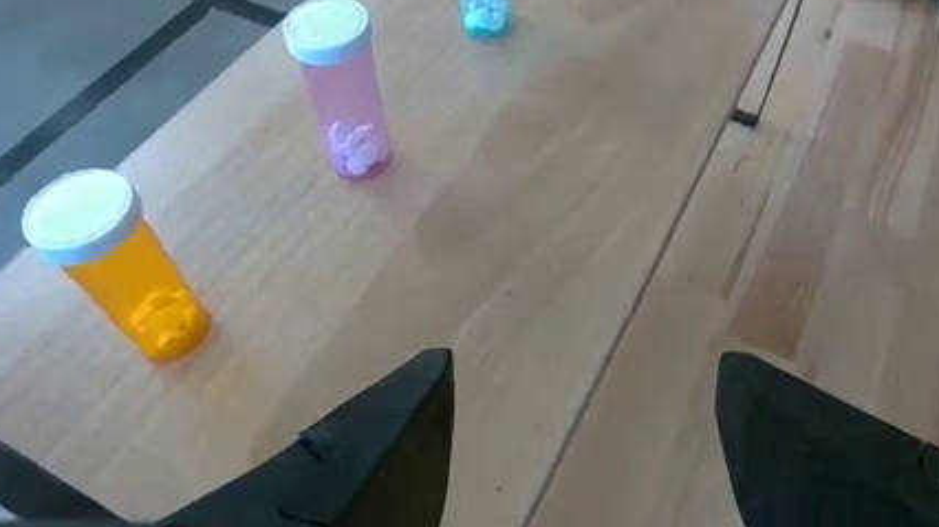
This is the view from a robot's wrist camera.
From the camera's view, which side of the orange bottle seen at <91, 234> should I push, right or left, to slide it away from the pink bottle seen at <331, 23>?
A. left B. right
B.
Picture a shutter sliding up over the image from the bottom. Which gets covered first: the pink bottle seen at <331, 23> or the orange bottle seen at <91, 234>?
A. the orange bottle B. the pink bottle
A.
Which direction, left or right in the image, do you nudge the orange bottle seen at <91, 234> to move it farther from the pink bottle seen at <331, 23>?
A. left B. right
A.
